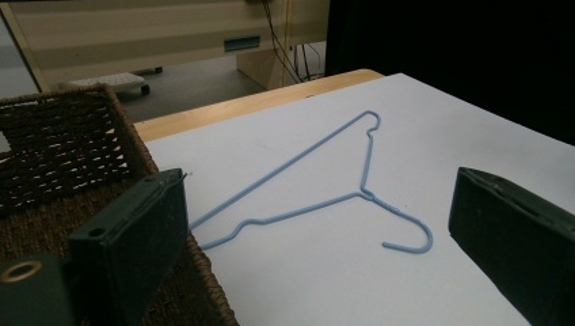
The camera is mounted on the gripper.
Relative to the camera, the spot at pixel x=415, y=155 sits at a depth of 44.1 cm.
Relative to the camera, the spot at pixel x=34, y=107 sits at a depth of 26.9 cm.
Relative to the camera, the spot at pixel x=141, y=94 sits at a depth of 175.4 cm.
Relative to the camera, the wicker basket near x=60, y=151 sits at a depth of 29.9 cm.
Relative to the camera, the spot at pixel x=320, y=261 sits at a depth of 28.9 cm.
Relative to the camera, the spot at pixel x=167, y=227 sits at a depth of 8.0 cm.
